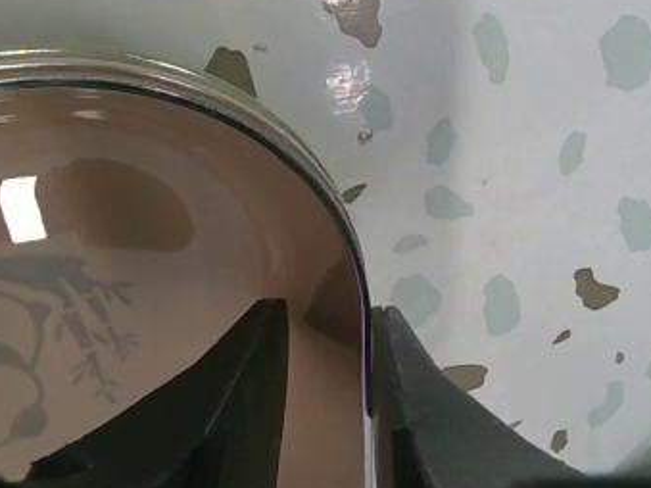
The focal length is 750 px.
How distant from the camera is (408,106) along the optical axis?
164mm

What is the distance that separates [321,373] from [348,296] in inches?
0.84

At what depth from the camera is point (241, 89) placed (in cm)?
15.3

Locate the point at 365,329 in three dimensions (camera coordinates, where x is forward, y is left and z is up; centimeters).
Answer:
(14.3, -0.8, -1.6)

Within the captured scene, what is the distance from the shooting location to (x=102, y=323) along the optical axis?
0.533ft

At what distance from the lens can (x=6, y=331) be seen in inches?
6.24

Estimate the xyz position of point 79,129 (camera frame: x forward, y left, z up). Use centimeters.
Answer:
(13.7, 4.4, 2.1)

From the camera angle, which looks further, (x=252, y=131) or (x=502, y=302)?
(x=502, y=302)

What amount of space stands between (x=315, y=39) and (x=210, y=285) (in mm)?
56

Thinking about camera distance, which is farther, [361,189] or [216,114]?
[361,189]

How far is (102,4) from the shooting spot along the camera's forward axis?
13.8 cm

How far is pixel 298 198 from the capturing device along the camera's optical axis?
0.467 ft

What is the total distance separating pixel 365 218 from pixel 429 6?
5.1cm

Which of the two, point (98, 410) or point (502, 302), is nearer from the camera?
point (98, 410)

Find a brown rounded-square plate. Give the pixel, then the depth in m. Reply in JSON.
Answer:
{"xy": [33, 268], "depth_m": 0.152}

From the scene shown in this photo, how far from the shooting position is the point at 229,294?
0.16 metres

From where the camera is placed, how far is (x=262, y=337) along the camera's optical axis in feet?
0.41

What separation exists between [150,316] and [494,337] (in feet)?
0.32
